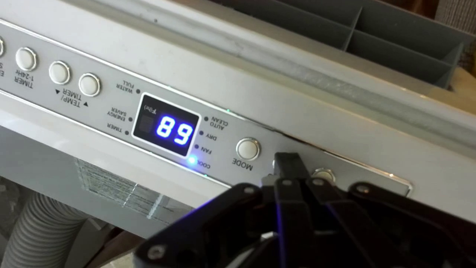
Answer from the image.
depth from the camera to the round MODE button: 0.18m
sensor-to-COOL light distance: 0.18m
